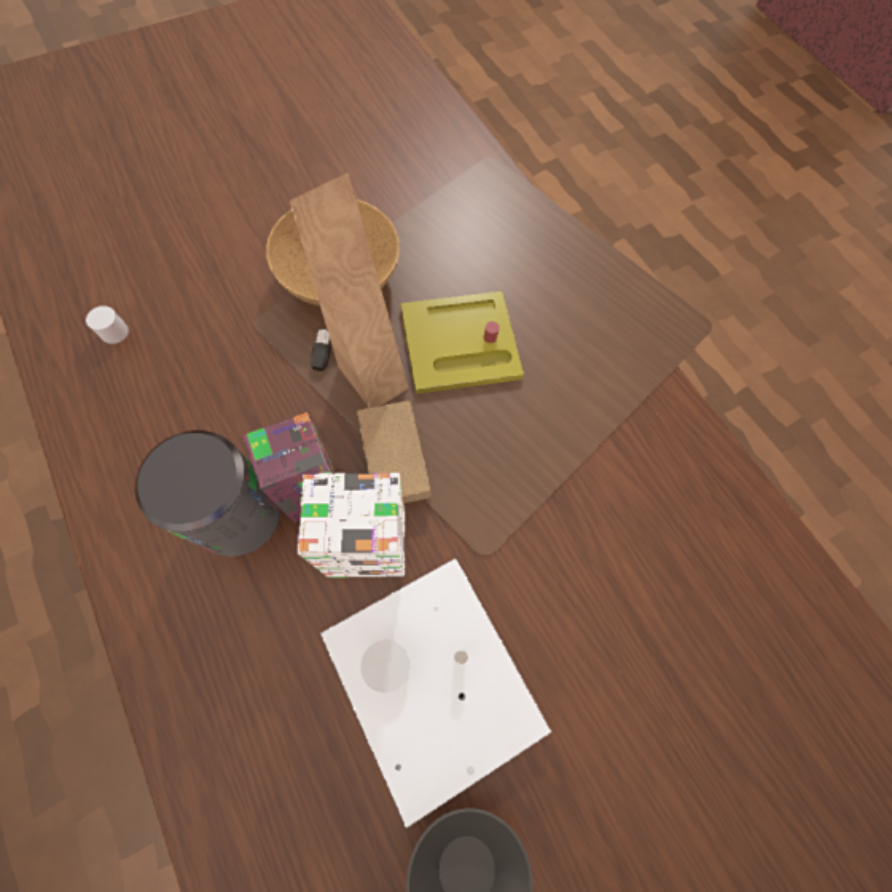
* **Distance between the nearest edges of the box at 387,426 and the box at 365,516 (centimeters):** 0.5
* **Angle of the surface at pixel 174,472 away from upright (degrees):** 90
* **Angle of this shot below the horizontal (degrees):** 69
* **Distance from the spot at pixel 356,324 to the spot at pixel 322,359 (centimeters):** 9.9
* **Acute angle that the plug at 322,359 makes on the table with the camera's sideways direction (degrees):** 85
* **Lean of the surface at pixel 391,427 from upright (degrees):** 90
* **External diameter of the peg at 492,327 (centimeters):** 1.4
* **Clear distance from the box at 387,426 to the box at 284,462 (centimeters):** 2.6
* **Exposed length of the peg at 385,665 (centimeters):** 1.5
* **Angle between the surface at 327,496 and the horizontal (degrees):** 0
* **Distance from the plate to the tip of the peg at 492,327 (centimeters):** 1.8
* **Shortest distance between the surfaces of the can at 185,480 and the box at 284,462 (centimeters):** 0.6
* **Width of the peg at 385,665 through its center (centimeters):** 3.7
